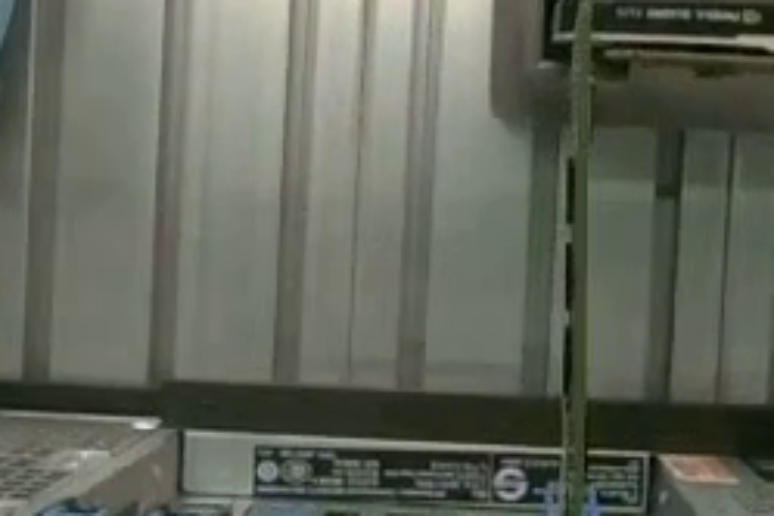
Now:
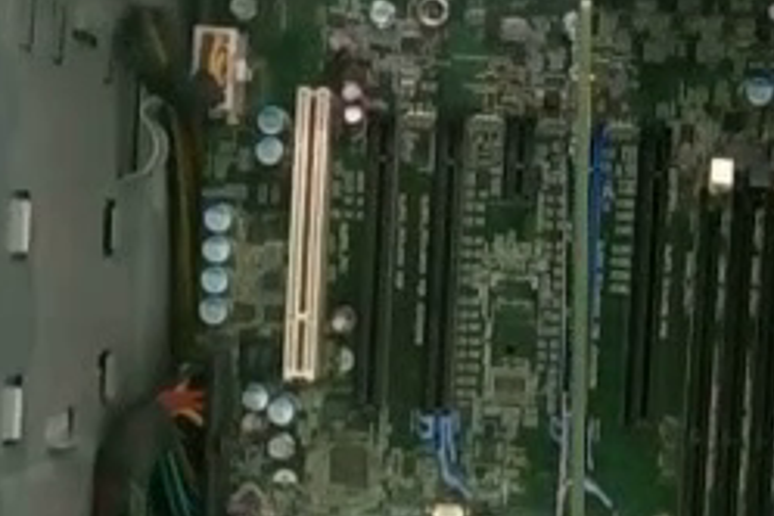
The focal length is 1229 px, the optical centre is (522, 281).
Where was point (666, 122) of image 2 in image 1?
out of view
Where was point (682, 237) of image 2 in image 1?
out of view
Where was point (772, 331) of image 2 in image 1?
out of view
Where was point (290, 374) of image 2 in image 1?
out of view
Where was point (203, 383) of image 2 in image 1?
out of view
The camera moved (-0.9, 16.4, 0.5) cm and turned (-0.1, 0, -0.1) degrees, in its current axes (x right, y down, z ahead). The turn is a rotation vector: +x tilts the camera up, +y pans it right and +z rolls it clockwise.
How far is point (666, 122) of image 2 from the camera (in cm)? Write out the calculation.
Same point in image 1: out of view, so can't triangulate
Depth by eye: about 36.8 cm
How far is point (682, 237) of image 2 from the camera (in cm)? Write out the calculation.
Same point in image 1: out of view, so can't triangulate
Depth by eye: about 37.3 cm
